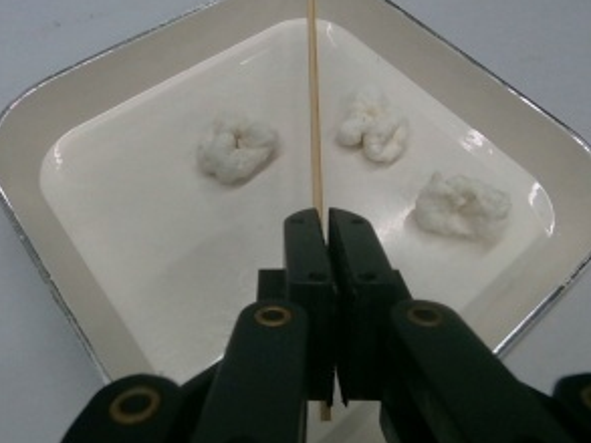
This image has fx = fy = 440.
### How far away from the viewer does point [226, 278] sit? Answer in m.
0.13

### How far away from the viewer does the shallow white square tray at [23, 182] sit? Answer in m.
0.13

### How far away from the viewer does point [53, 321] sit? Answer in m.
0.12

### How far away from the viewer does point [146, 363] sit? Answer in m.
0.11

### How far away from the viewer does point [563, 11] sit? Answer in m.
0.20

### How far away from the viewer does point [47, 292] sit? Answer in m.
0.13

